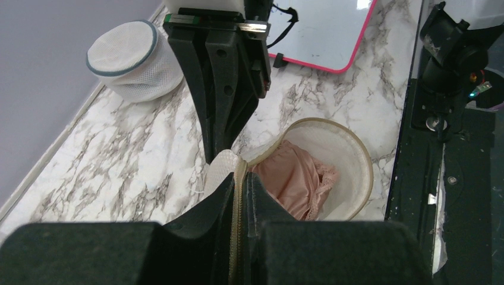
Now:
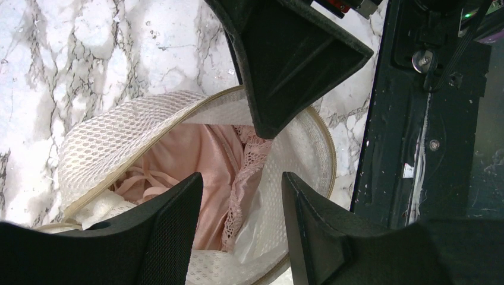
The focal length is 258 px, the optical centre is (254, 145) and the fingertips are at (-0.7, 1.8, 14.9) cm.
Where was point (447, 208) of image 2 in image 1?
[470, 229]
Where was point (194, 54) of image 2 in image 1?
[278, 123]
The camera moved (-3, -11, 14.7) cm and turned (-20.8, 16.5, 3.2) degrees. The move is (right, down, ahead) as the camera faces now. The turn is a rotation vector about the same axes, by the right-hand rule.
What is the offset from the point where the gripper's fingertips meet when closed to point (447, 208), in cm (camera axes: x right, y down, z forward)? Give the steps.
Match in image 1: (470, 229)
Lens distortion: small
Without the rotation = (470, 229) rotated by (20.8, -16.5, -3.2) degrees = (362, 119)
Parallax in y = 119 - 208 = -89 px
Pixels from centre = 119 - 145 = -26 px
Depth = (focal length · move down - pixels from centre · move ahead) / parallax = (258 · (-11) - (-26) · 14.7) / (-89) = (-2838 - (-382.2)) / (-89) = -2455.8 / (-89) = 27.6 cm
Right of the camera ≈ 20.9 cm
Down from the camera ≈ 6.8 cm
From the fingertips = (right, down, depth) - fingertips = (20.9, 6.8, 27.6) - (-0.7, 1.8, 14.9) = (21.6, 5.0, 12.7) cm
Between the fingers? no
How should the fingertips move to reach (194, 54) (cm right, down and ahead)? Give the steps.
Match in image 1: (278, 123)
Lens distortion: small
Without the rotation = (278, 123) rotated by (20.8, -16.5, -3.2) degrees = (196, 20)
Parallax in y = 20 - 54 = -34 px
Pixels from centre = 20 - 145 = -125 px
Depth = (focal length · move down - pixels from centre · move ahead) / parallax = (258 · (-11) - (-125) · 14.7) / (-34) = (-2838 - (-1837.5)) / (-34) = -1000.5 / (-34) = 29.4 cm
Right of the camera = (x - centre x) · depth / focal length = (194 - 254) · 29.4 / 258 = -6.8 cm
Down from the camera = (y - centre y) · depth / focal length = (54 - 145) · 29.4 / 258 = -10.4 cm
From the fingertips = (right, down, depth) - fingertips = (-6.8, -10.4, 29.4) - (-0.7, 1.8, 14.9) = (-6.1, -12.2, 14.5) cm
Between the fingers? no
